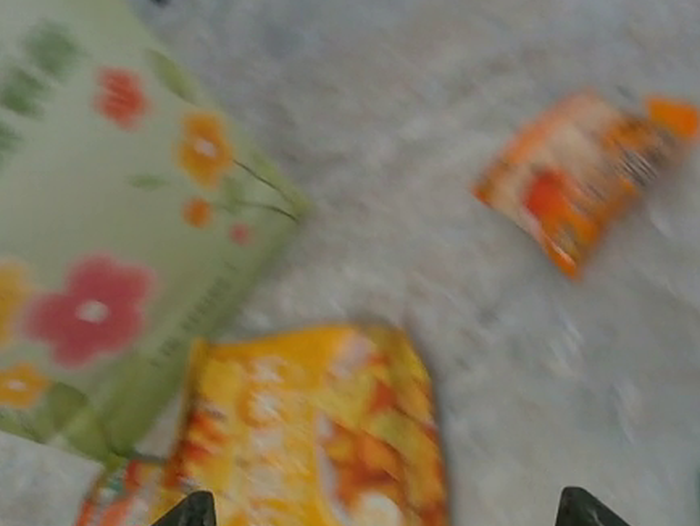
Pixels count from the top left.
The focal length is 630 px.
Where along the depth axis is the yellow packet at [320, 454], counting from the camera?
28.8 centimeters

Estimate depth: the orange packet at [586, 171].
30.6 centimeters

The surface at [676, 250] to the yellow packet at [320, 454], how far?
18.9 centimeters

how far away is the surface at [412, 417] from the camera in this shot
28.8 centimeters

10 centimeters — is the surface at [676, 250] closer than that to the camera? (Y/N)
N

